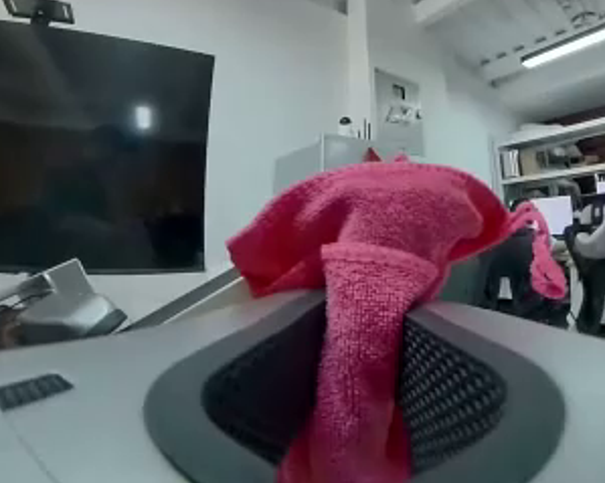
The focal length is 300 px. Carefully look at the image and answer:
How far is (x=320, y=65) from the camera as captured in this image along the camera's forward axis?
181.0 centimetres

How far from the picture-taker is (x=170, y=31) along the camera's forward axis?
138.4 centimetres

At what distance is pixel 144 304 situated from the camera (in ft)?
4.773

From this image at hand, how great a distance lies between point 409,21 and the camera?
6.204ft

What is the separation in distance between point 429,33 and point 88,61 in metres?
2.483

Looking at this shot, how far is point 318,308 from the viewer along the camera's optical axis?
0.104m

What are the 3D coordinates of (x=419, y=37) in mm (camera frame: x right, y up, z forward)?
(925, 1621, 1950)

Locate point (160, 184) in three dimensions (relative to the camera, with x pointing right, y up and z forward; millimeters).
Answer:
(-426, 150, 893)

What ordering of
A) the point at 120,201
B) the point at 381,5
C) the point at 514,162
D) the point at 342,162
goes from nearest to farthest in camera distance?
the point at 120,201 < the point at 342,162 < the point at 381,5 < the point at 514,162

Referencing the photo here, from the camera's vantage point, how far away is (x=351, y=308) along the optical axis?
0.098 meters

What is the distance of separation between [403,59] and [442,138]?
0.698 meters

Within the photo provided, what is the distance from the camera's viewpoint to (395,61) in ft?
6.031

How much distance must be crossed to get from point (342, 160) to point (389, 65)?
1.098 metres

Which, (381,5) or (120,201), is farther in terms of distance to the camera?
(381,5)

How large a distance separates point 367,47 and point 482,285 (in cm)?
167.2

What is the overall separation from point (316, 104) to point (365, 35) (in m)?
0.619

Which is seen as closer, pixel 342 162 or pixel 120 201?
pixel 120 201

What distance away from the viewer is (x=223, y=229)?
1.652 meters

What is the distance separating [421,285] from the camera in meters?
0.100

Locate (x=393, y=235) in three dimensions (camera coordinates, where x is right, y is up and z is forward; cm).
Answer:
(3.1, 0.1, 10.3)

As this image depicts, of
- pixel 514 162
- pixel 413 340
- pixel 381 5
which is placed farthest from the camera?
pixel 514 162

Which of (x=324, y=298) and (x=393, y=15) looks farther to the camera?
(x=393, y=15)

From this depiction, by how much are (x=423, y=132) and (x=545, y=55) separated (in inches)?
52.58
